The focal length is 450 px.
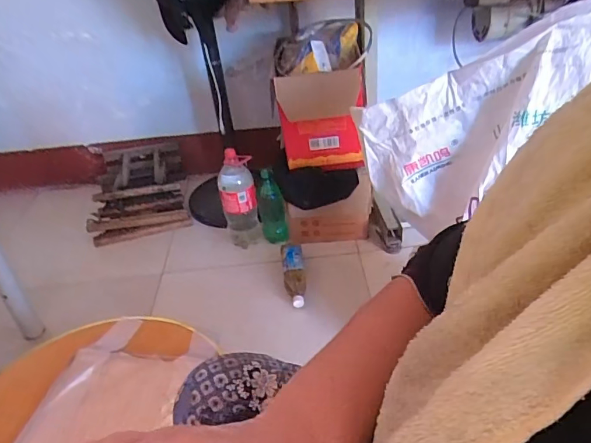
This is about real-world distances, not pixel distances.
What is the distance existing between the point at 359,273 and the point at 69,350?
752 mm

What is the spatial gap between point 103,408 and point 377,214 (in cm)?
89.2

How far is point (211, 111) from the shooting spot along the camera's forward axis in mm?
1702

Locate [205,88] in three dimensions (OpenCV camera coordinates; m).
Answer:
(-0.314, -0.466, 1.589)

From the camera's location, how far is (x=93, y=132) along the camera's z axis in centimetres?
182.2

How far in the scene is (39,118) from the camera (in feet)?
5.81

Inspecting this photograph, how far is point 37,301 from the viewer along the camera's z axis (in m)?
1.23

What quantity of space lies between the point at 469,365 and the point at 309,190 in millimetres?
1112

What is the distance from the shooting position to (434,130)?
2.601 feet

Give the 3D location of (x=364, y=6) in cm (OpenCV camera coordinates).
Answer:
(16.7, -51.8, 107.2)

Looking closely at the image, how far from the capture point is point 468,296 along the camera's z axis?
0.782ft

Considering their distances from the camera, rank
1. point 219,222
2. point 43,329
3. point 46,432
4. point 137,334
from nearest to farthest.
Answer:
point 46,432, point 137,334, point 43,329, point 219,222

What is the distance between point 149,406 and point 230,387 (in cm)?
44.3

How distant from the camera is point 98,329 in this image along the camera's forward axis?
38.23 inches

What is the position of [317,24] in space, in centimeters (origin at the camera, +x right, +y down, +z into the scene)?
(6.6, -57.4, 130.6)

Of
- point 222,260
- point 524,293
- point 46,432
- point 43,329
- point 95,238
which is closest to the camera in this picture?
point 524,293

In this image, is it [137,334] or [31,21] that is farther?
[31,21]

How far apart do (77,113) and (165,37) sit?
22.51 inches

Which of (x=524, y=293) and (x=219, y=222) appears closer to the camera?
(x=524, y=293)

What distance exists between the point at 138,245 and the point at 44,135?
2.176 feet

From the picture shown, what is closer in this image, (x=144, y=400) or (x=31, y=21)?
(x=144, y=400)

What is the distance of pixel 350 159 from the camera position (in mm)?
1287

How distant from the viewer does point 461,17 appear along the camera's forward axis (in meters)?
1.42
